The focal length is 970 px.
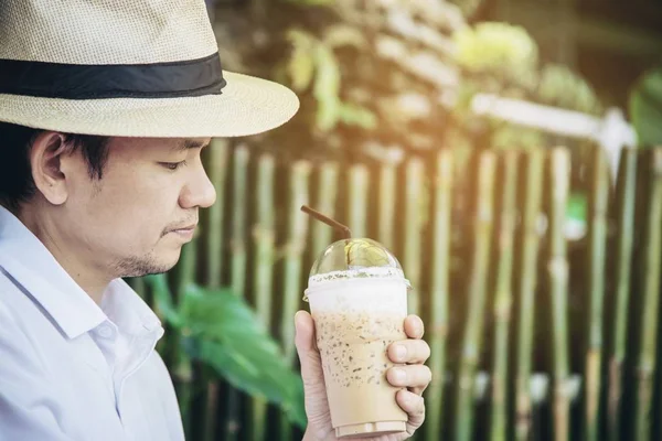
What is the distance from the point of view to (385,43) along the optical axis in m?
5.39

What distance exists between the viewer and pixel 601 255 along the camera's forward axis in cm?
444

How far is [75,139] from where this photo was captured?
6.47 feet

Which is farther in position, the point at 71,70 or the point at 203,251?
the point at 203,251

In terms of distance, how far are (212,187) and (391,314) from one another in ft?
1.53

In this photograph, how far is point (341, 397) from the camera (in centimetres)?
191

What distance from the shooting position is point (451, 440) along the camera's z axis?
443 centimetres

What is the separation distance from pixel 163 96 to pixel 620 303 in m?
3.00

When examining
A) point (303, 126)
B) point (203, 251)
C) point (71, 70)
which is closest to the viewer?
point (71, 70)

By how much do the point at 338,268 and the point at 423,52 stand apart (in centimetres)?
372

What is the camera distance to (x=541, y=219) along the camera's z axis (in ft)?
14.6

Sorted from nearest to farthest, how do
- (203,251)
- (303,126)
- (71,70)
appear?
(71,70), (203,251), (303,126)

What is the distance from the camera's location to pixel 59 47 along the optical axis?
192 cm

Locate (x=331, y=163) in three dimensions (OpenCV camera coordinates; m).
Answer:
(0.00, -0.30, 5.21)

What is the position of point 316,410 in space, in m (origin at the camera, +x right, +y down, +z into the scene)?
(-0.03, 0.41, 2.08)

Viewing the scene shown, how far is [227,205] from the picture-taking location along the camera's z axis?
434 cm

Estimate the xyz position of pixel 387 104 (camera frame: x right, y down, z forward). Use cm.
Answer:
(31, -64, 535)

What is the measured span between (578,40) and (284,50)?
75.9 inches

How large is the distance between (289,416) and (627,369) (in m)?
1.56

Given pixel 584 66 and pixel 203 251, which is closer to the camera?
pixel 203 251

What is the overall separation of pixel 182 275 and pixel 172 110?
237 cm

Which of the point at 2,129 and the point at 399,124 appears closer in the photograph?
the point at 2,129

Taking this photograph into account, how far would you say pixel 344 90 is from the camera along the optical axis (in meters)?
5.26
